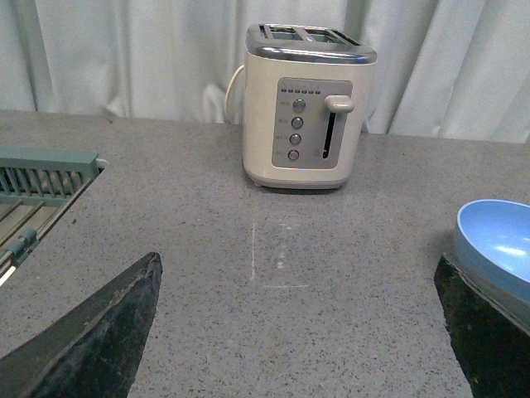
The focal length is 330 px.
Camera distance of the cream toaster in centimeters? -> 38
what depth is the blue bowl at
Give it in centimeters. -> 38
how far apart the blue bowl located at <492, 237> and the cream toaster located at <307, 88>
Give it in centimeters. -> 27
